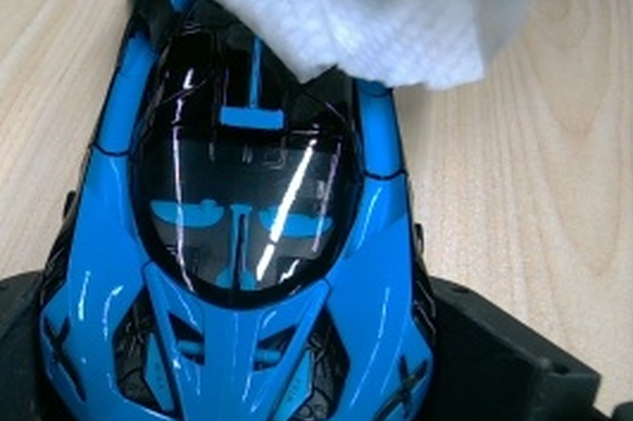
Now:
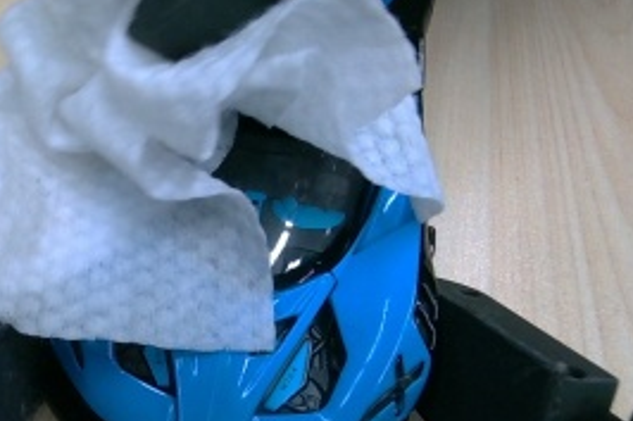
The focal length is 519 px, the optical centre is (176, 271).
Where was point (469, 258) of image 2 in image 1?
hidden
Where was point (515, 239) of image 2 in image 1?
[453, 254]
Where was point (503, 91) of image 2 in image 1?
[450, 105]
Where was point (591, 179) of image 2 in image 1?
[533, 194]
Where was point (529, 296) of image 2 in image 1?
hidden
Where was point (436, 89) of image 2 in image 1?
hidden
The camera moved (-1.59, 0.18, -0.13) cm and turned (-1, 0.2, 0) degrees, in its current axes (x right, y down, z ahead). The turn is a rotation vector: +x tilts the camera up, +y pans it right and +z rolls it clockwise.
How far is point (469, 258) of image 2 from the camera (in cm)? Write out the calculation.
In image 1: hidden, so can't triangulate
Estimated depth ≈ 11.7 cm
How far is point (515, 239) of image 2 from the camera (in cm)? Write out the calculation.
In image 1: (453, 254)
Lens distortion: small
Without the rotation = (453, 254) rotated by (1, -0.2, 0) degrees = (451, 245)
Disparity in x = 451 - 515 = -64 px
Pixels from centre = 451 - 176 = 275 px
Depth = (focal length · move right - pixels from centre · move ahead) / disparity = (519 · (-1.59) - 275 · (-0.13)) / (-64) = (-825.21 - (-35.75)) / (-64) = -789.46 / (-64) = 12.3 cm
